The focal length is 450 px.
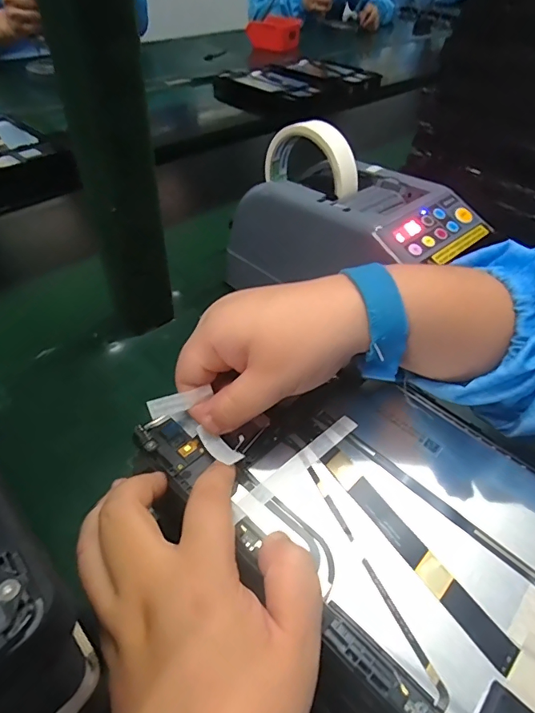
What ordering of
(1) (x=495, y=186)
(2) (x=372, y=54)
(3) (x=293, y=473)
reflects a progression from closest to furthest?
(3) (x=293, y=473), (1) (x=495, y=186), (2) (x=372, y=54)

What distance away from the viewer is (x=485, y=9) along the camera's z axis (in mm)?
393

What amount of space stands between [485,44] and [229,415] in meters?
0.422

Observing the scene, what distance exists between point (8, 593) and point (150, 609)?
80mm

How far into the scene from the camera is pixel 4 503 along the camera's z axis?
119 mm

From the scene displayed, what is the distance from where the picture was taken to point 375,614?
18.9 cm

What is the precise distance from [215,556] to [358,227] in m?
0.235

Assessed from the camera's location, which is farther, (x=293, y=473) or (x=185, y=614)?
(x=293, y=473)

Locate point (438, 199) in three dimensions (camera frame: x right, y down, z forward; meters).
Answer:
(0.134, -0.123, 0.350)

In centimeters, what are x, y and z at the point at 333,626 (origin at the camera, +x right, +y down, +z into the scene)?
(2.7, 11.2, 18.4)

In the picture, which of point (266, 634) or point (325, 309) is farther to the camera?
point (325, 309)

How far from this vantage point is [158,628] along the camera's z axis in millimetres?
162

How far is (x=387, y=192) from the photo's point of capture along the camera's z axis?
0.372 metres

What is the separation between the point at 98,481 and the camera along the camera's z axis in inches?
12.13

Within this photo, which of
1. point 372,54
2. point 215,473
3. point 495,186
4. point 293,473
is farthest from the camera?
point 372,54

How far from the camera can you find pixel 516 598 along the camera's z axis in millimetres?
197

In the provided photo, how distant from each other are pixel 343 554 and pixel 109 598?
0.102 m

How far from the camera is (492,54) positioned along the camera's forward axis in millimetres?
408

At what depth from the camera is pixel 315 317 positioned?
0.210m

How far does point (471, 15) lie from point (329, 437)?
40.9 cm

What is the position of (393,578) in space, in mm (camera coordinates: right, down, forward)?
(57, 100, 201)

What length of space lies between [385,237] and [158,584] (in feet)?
0.820

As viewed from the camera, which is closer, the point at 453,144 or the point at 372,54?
the point at 453,144
